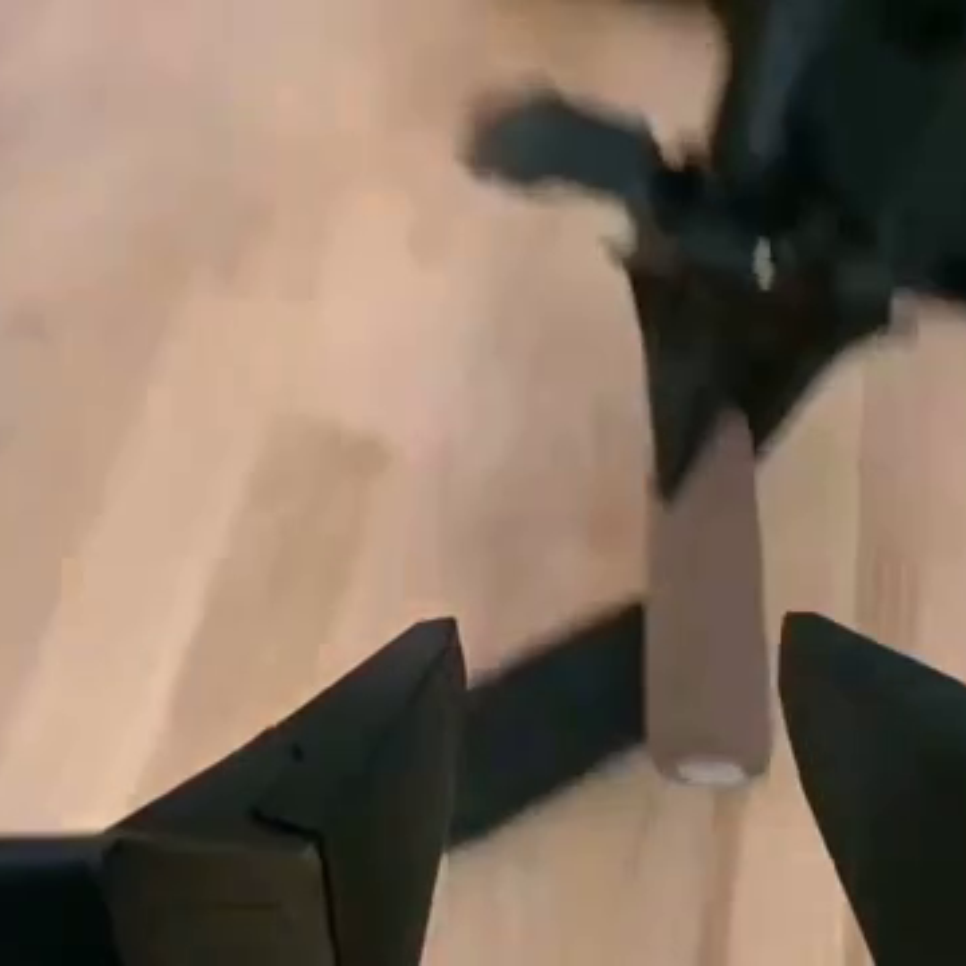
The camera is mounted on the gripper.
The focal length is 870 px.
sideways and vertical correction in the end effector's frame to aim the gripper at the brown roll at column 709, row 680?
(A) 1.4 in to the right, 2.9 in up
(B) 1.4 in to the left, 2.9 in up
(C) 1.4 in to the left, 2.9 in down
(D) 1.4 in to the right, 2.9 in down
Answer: D
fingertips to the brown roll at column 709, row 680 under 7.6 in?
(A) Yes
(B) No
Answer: A
